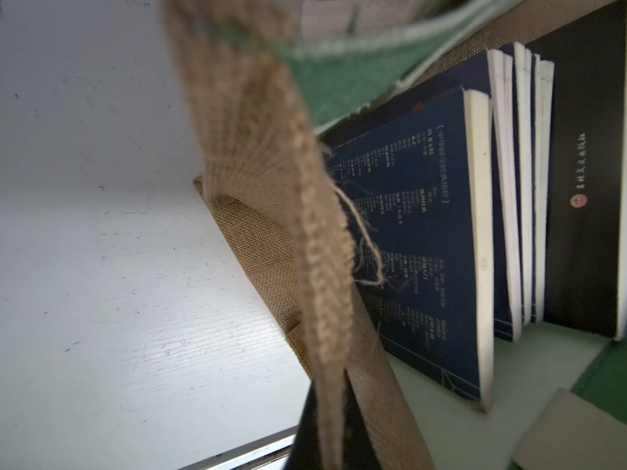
what is distance of pixel x=268, y=369 to the camera
Measure in meters. Answer in a sentence.
=> It's about 0.273 m away.
Camera distance of pixel x=584, y=125 in meters? Answer in a sentence.
=> I'd say 0.132 m.
Find the depth of pixel x=35, y=395. Measure in meters. Tell me briefly.
=> Maybe 0.208 m.
In three-dimensional space, how far apart are pixel x=450, y=282 and pixel x=149, y=206 in meters? Answer in a sentence.
=> It's about 0.233 m.
At what distance from the camera does pixel x=431, y=199 appear in meters? Tell me briefly.
=> 0.129 m.
Need the farther of pixel x=450, y=282 and pixel x=149, y=206 from the camera. Answer in a sentence.
=> It's pixel x=149, y=206.
